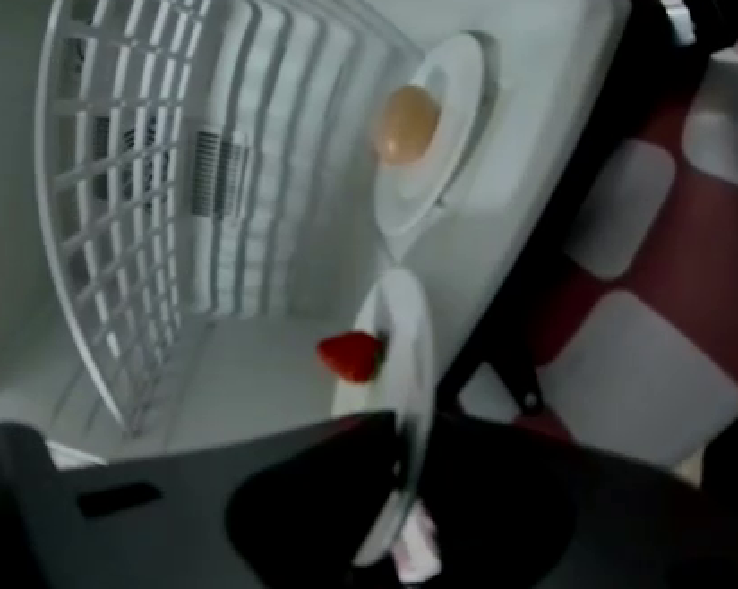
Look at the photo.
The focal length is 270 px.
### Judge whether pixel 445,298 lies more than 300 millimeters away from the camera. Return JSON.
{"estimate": false}

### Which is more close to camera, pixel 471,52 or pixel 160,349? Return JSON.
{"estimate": "pixel 471,52"}

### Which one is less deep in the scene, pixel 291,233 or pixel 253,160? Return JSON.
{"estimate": "pixel 253,160"}

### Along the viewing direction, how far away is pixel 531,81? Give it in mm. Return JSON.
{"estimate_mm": 91}

